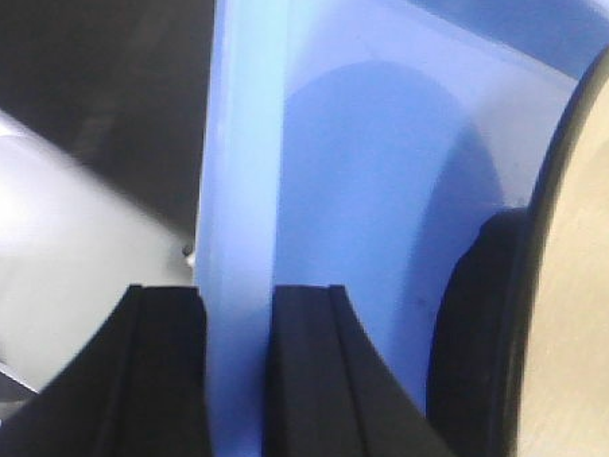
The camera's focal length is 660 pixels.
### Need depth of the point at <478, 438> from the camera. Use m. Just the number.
0.165

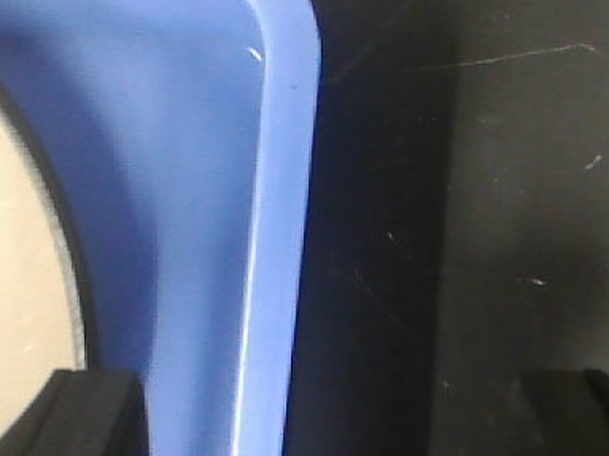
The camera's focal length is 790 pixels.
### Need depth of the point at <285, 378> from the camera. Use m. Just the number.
0.168

